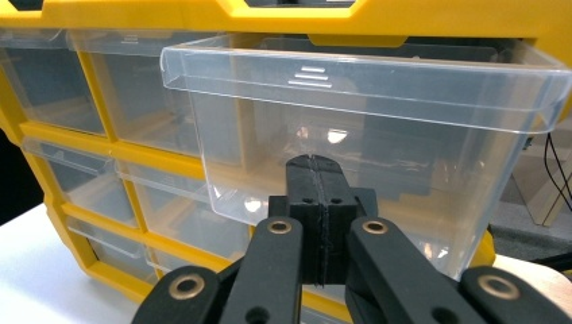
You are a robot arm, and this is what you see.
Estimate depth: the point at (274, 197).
roughly 10.3cm
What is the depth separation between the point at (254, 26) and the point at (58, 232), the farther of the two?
roughly 21.0cm
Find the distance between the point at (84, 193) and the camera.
roughly 29.1cm
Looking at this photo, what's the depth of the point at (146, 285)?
roughly 33.4cm
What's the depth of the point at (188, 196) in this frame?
roughly 20.6cm
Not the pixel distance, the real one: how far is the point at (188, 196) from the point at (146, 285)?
roughly 19.6cm
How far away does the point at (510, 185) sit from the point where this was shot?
roughly 152.8cm
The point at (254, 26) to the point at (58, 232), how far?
roughly 35.6cm
